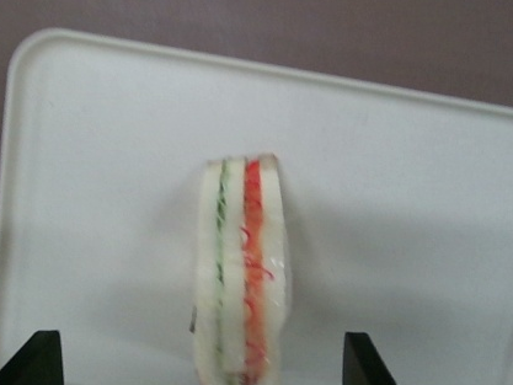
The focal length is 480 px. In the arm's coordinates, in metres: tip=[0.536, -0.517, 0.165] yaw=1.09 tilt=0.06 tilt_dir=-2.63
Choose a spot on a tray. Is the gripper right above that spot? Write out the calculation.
Tray: at (425, 192)
Going straight down, the gripper lands at: (230, 252)
Gap right in the image ≈ 0.126 m
Gap up in the image ≈ 0.026 m
Image right, in the arm's axes = (cos(yaw), sin(yaw)) = (cos(1.09), sin(1.09)) = (0.462, 0.887)
Image up, in the arm's axes = (-sin(yaw), cos(yaw)) = (-0.887, 0.462)
Move = gap right × image right + gap up × image up = 0.126 × (0.462, 0.887) + 0.026 × (-0.887, 0.462) = (0.035, 0.124) m
Target = tip + move = (0.536, -0.517) + (0.035, 0.124) = (0.571, -0.393) m
Length of the move = √(0.035² + 0.124²) = 0.129 m
Lined up (within 0.02 m)? 0.129 ≥ 0.02, so no
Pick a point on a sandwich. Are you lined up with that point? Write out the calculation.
Sandwich: at (241, 278)
Going straight down, the gripper lands at: (230, 252)
Gap right in the image ≈ 0.007 m
Gap up in the image ≈ -0.012 m
Image right, in the arm's axes = (cos(yaw), sin(yaw)) = (cos(1.09), sin(1.09)) = (0.462, 0.887)
Image up, in the arm's axes = (-sin(yaw), cos(yaw)) = (-0.887, 0.462)
Move = gap right × image right + gap up × image up = 0.007 × (0.462, 0.887) + (-0.012) × (-0.887, 0.462) = (0.014, 0.001) m
Target = tip + move = (0.536, -0.517) + (0.014, 0.001) = (0.550, -0.516) m
Length of the move = √(0.014² + 0.001²) = 0.014 m
Lined up (within 0.02 m)? 0.014 < 0.02, so yes
